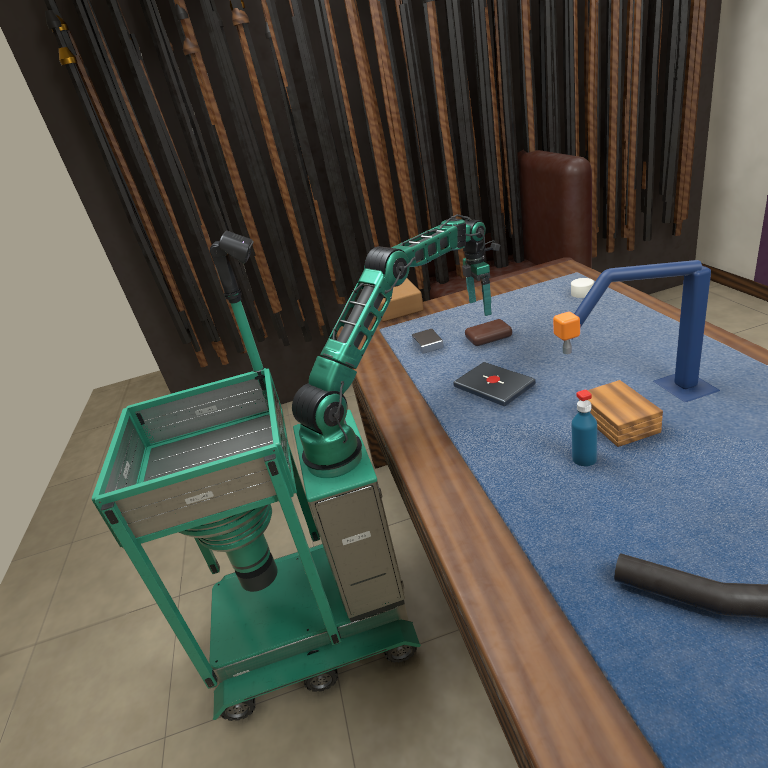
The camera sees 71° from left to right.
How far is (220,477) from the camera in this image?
1.35m

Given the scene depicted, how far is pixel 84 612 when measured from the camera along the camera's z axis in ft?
7.64

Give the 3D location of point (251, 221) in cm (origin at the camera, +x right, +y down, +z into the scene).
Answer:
(-68.8, -84.3, 278.7)

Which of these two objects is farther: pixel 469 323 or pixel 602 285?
pixel 469 323

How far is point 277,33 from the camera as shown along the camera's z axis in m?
2.44

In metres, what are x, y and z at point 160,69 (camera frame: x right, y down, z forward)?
(-1.069, -1.505, 2.570)

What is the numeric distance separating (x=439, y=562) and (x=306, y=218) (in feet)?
7.62

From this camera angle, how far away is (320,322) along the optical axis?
3.13 metres

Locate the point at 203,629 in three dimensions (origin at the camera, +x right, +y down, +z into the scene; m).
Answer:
(-0.717, 0.975, 2.133)

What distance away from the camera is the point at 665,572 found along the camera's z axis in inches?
39.52

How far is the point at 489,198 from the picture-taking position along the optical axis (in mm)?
3062

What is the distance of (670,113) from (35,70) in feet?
10.86

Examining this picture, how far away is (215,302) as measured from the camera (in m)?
3.13

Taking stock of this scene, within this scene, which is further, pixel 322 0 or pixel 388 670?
pixel 322 0

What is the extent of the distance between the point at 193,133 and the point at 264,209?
0.46m

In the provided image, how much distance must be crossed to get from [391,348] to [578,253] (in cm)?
129.5

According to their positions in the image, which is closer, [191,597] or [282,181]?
[191,597]

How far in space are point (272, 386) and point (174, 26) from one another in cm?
195.8

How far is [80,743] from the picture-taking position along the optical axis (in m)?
1.83

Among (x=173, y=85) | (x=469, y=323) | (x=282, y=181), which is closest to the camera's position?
(x=469, y=323)

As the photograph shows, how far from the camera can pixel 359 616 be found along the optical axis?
177.0 centimetres

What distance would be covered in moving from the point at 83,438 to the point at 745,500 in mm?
3782

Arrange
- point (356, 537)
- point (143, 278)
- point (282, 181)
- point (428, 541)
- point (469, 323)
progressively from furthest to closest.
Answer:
point (143, 278) > point (282, 181) > point (469, 323) > point (356, 537) > point (428, 541)
